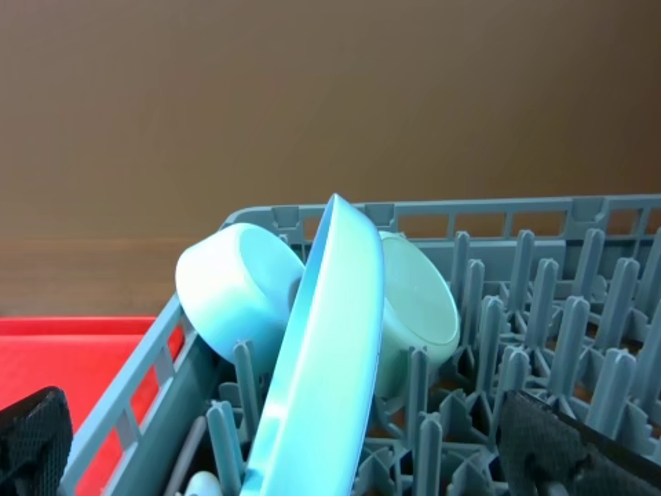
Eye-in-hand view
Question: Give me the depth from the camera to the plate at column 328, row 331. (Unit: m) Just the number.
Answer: 0.115

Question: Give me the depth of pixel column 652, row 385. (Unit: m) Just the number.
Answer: 0.329

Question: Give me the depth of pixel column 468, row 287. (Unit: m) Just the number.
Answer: 0.369

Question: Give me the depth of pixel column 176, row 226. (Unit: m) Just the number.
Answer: 0.660

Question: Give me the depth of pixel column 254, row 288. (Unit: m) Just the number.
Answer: 0.301

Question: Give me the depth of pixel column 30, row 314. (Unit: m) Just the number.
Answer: 0.479

